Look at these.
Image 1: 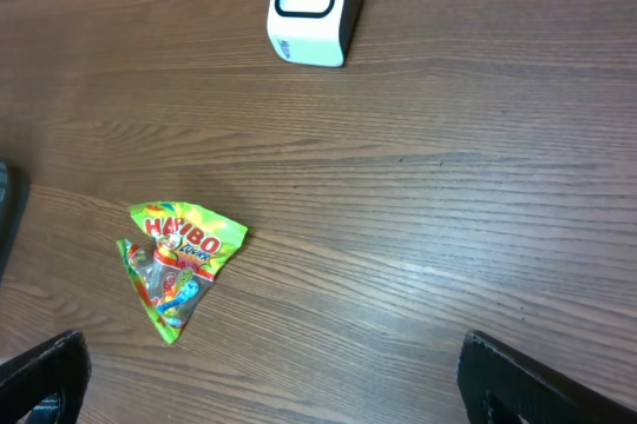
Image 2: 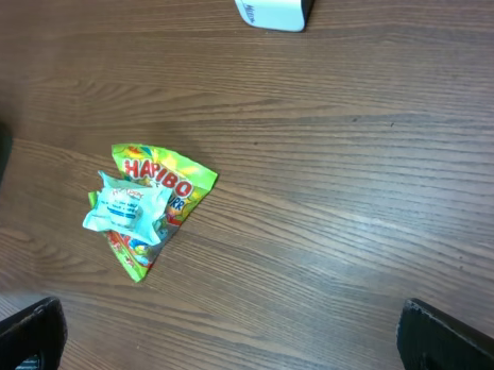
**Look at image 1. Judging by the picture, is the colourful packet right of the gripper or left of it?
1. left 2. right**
1. left

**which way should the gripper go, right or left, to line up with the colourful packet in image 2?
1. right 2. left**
2. left

